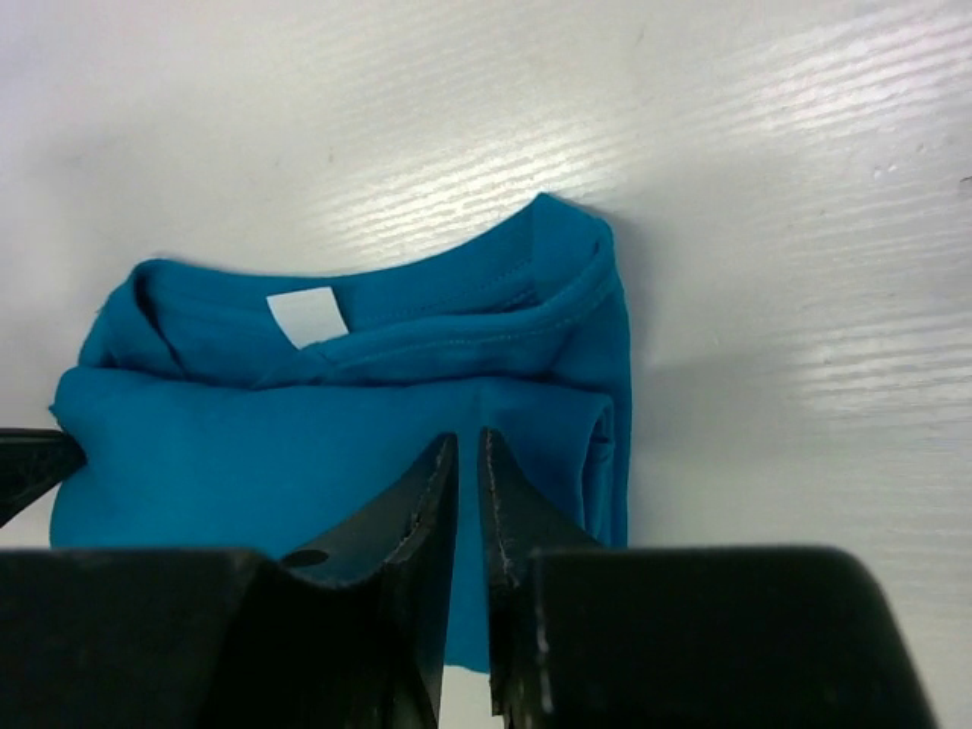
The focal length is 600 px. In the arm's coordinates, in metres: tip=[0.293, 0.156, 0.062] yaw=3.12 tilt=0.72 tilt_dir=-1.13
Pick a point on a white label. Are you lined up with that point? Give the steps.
White label: pixel (309, 318)
Spot straight below the gripper: (491, 426)
Offset right in the picture ≈ -0.073 m
Offset up in the picture ≈ 0.023 m
Picture right, in the arm's axes = (cos(yaw), sin(yaw)) = (cos(3.12), sin(3.12)) = (-1.000, 0.022)
Picture up, in the arm's axes = (-sin(yaw), cos(yaw)) = (-0.022, -1.000)
Move = offset right × picture right + offset up × picture up = -0.073 × (-1.000, 0.022) + 0.023 × (-0.022, -1.000) = (0.072, -0.025) m
Target = tip + move = (0.293, 0.156) + (0.072, -0.025) = (0.365, 0.131) m
Length of the move = √(0.072² + (-0.025)²) = 0.076 m
Lined up (within 0.02 m)? 0.076 ≥ 0.02, so no
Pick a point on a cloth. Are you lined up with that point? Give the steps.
Cloth: pixel (224, 436)
Spot straight below the gripper: (491, 426)
Offset right in the picture ≈ -0.090 m
Offset up in the picture ≈ -0.012 m
Picture right, in the arm's axes = (cos(yaw), sin(yaw)) = (cos(3.12), sin(3.12)) = (-1.000, 0.022)
Picture up, in the arm's axes = (-sin(yaw), cos(yaw)) = (-0.022, -1.000)
Move = offset right × picture right + offset up × picture up = -0.090 × (-1.000, 0.022) + (-0.012) × (-0.022, -1.000) = (0.090, 0.010) m
Target = tip + move = (0.293, 0.156) + (0.090, 0.010) = (0.383, 0.166) m
Length of the move = √(0.090² + 0.010²) = 0.091 m
Lined up (within 0.02 m)? 0.091 ≥ 0.02, so no
